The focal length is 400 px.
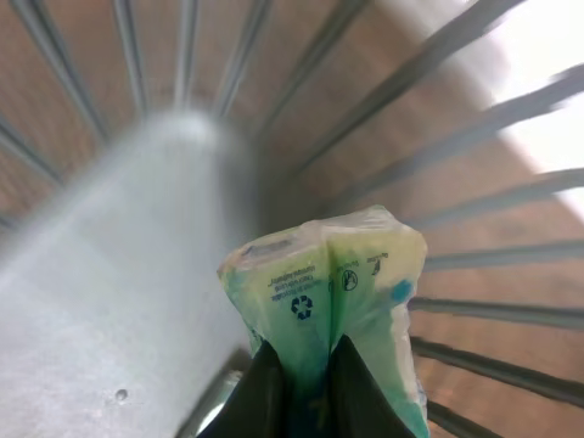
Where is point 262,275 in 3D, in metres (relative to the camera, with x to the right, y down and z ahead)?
(-0.007, 0.013, 0.092)

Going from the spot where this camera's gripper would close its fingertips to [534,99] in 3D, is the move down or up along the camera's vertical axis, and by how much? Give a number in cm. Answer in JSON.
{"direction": "up", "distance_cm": 7.6}

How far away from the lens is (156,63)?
0.766 ft

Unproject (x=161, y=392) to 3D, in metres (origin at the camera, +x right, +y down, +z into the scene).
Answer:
(-0.084, 0.111, 0.254)

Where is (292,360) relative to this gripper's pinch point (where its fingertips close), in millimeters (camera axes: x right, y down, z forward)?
(-1, -2, -7)

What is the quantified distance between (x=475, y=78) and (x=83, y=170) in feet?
0.756

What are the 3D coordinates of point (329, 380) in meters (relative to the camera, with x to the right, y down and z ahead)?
(0.007, 0.030, 0.074)

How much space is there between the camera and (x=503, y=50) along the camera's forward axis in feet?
0.431

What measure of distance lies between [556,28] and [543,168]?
0.185 feet

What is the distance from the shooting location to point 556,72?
12.5 cm

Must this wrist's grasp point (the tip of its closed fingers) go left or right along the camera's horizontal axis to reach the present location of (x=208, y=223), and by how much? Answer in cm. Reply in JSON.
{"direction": "left", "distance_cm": 5.9}

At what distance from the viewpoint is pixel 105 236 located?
256mm

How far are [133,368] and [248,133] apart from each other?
0.171 metres

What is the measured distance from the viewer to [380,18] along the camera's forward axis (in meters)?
0.153

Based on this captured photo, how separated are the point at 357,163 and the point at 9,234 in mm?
209

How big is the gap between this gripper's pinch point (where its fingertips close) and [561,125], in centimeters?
12.3

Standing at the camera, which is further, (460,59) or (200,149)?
(200,149)

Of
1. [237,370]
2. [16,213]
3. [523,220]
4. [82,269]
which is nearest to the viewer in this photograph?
[523,220]

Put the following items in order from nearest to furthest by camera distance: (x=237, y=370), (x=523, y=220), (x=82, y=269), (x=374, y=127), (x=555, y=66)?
(x=555, y=66) < (x=523, y=220) < (x=374, y=127) < (x=82, y=269) < (x=237, y=370)

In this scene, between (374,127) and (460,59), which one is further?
(374,127)

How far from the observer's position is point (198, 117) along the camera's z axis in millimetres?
278

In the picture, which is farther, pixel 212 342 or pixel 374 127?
pixel 212 342

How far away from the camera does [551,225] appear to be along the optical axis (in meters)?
0.168

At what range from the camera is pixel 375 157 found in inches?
8.51

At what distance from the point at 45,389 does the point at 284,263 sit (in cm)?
22.3

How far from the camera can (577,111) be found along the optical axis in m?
0.129

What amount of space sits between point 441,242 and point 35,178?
0.233m
